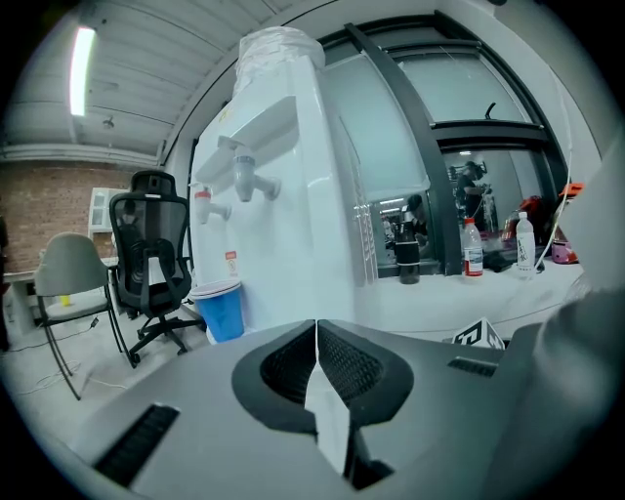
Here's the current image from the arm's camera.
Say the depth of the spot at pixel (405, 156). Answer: approximately 60.3 cm
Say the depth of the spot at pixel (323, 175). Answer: approximately 11.2 cm
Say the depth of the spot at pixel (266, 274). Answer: approximately 18.8 cm
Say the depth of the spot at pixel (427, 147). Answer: approximately 49.5 cm
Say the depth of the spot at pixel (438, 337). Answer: approximately 31.8 cm
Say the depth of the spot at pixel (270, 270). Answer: approximately 18.4 cm
